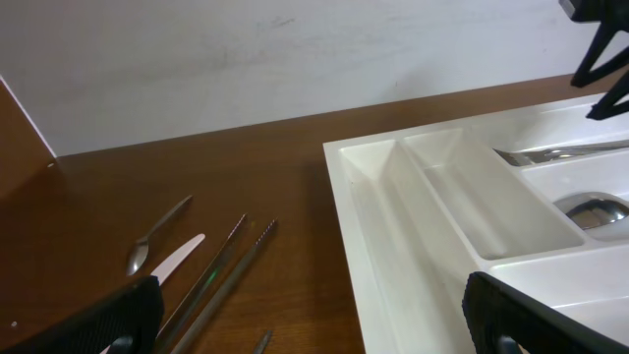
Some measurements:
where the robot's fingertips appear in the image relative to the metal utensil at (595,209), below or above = below
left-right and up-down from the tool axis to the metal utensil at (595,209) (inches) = right 10.6 and down 3.5
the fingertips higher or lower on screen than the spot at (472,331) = higher
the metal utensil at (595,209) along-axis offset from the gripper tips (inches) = 7.5
